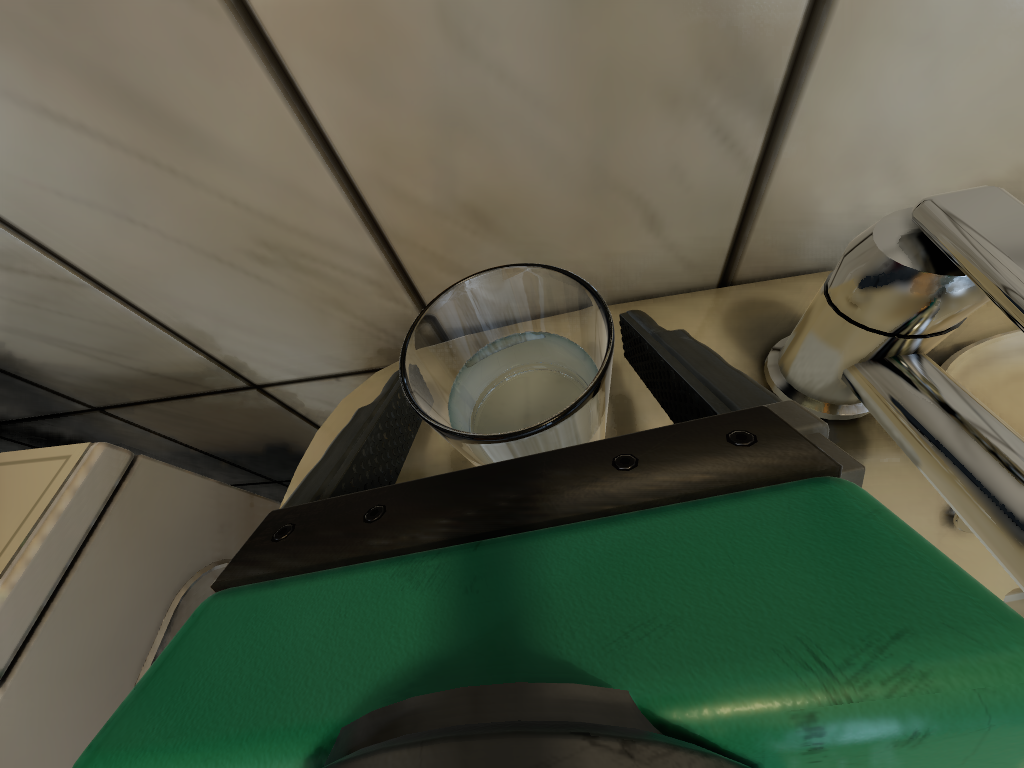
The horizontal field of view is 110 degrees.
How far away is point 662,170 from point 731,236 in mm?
63

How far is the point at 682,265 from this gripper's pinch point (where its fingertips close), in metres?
0.125

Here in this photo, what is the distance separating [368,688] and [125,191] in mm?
266

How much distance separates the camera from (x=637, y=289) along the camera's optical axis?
0.239 m

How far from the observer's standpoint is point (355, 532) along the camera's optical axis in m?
0.070

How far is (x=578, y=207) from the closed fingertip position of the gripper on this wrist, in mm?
88

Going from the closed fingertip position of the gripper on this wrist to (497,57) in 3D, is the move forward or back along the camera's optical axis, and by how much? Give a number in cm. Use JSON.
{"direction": "back", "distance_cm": 4.5}

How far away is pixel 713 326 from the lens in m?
0.221

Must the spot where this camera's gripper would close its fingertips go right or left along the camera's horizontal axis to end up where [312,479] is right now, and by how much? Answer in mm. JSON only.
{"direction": "left", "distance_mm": 65}

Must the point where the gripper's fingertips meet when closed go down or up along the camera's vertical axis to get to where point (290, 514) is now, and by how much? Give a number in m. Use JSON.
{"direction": "down", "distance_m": 0.040}

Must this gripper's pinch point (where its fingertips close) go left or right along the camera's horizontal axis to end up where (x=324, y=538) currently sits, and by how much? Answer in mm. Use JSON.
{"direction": "left", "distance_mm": 40}

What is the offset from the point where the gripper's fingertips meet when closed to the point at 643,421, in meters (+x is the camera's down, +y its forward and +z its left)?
(0.032, 0.013, -0.069)

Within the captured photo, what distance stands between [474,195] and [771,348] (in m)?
0.184

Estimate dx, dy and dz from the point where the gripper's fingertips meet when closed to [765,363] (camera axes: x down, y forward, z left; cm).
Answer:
(0.0, 1.4, -13.6)

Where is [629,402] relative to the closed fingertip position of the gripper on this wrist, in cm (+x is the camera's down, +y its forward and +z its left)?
(2.2, 2.1, -6.4)

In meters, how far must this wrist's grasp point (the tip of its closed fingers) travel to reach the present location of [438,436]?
0.075

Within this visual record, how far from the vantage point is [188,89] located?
0.149 metres

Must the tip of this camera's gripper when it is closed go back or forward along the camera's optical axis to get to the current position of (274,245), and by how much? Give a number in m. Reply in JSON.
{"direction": "forward", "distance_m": 0.026}

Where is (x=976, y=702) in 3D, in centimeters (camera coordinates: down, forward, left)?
(2.8, 3.2, -4.0)

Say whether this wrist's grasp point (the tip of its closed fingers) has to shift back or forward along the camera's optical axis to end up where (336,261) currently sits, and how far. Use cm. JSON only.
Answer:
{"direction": "forward", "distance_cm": 3.6}
